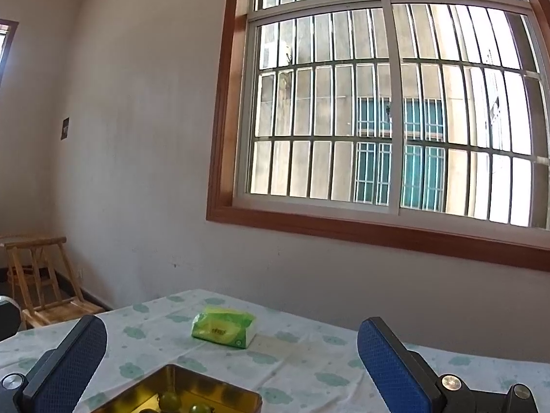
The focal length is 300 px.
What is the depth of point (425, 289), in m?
0.804
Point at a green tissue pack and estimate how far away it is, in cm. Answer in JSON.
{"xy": [228, 327], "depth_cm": 65.0}
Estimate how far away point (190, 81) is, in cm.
139.5
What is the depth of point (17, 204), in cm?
238.1
